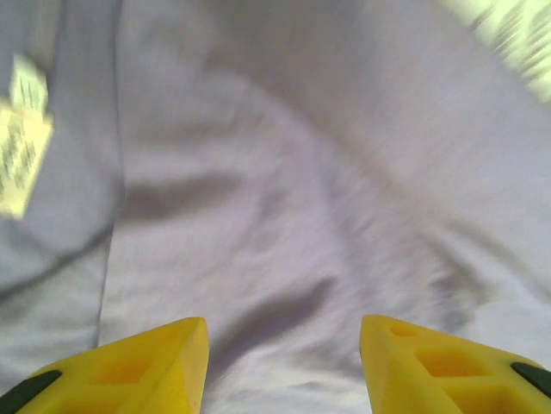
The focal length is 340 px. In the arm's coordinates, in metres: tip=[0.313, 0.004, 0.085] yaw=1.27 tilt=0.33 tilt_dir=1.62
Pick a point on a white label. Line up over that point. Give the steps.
White label: pixel (21, 147)
Where the gripper would land: (236, 230)
Gap right in the image ≈ -0.079 m
Gap up in the image ≈ 0.045 m
Image right, in the arm's axes = (cos(yaw), sin(yaw)) = (cos(1.27), sin(1.27)) = (0.296, 0.955)
Image up, in the arm's axes = (-sin(yaw), cos(yaw)) = (-0.955, 0.296)
Move = gap right × image right + gap up × image up = -0.079 × (0.296, 0.955) + 0.045 × (-0.955, 0.296) = (-0.066, -0.062) m
Target = tip + move = (0.313, 0.004) + (-0.066, -0.062) = (0.247, -0.058) m
Length of the move = √((-0.066)² + (-0.062)²) = 0.091 m
Lined up before the move (within 0.02 m)? 0.091 ≥ 0.02, so no
